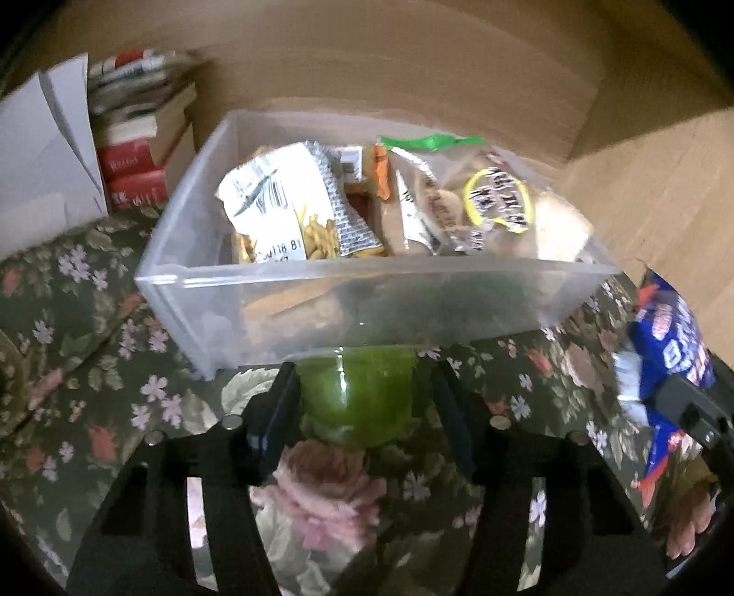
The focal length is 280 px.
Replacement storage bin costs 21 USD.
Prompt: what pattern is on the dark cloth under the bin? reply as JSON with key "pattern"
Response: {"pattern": "floral"}

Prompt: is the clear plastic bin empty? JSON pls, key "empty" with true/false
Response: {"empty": false}

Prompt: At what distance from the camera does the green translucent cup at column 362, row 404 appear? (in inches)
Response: 3.8 inches

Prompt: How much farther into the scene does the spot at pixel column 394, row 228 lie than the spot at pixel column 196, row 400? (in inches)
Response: 1.2 inches

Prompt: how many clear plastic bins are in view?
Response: just one

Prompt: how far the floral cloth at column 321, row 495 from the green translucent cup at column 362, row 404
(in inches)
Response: 1.9 inches

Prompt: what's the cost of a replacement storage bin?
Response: A replacement storage bin costs 21 USD.

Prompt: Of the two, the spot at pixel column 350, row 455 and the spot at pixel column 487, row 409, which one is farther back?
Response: the spot at pixel column 350, row 455

